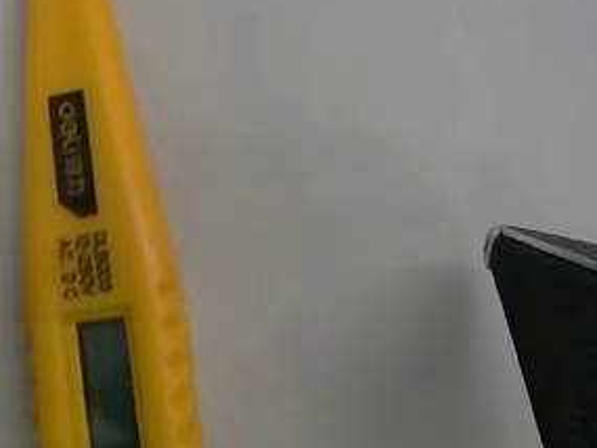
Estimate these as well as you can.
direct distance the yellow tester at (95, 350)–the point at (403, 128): 0.051 m.
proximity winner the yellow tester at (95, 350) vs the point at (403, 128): The yellow tester at (95, 350).
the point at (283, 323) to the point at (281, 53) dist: 0.036 m.
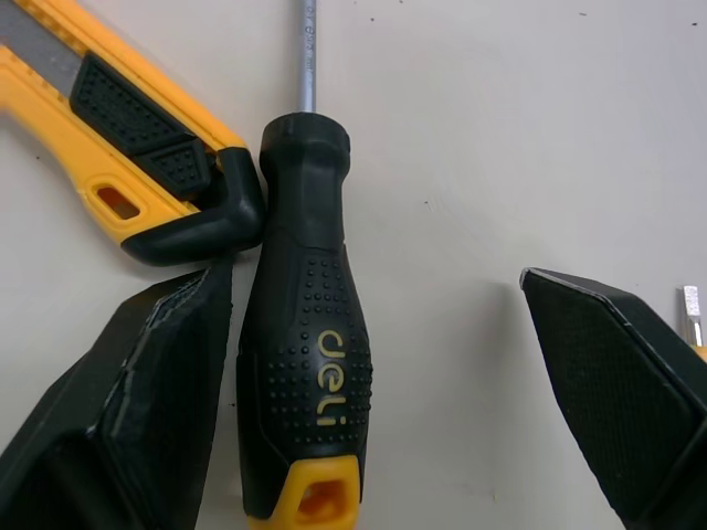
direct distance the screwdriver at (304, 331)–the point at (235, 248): 0.028 m.
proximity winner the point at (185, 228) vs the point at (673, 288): The point at (185, 228).
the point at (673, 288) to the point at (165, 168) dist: 0.129 m.
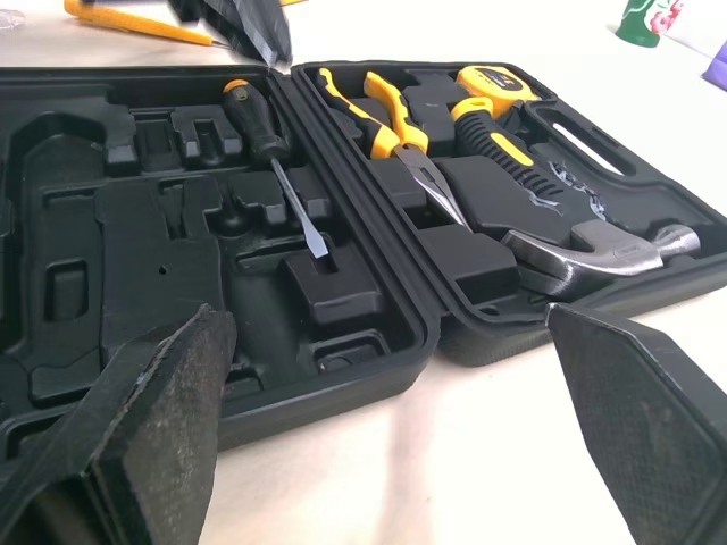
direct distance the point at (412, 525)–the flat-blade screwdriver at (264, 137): 0.192 m.
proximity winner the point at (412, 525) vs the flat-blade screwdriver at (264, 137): The point at (412, 525).
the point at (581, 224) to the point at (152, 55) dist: 0.333 m.
